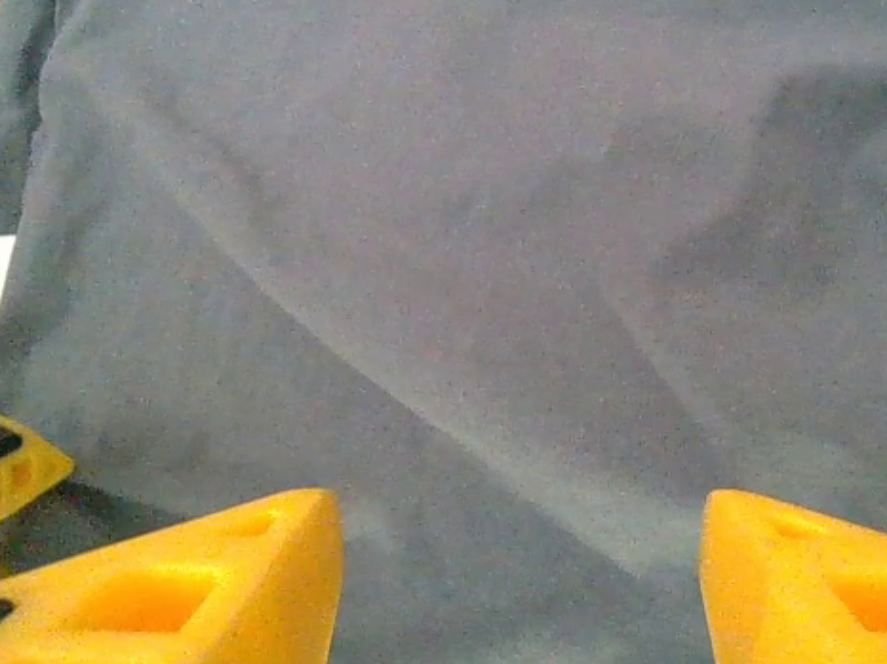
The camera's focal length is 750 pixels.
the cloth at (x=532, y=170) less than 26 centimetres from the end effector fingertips Yes.
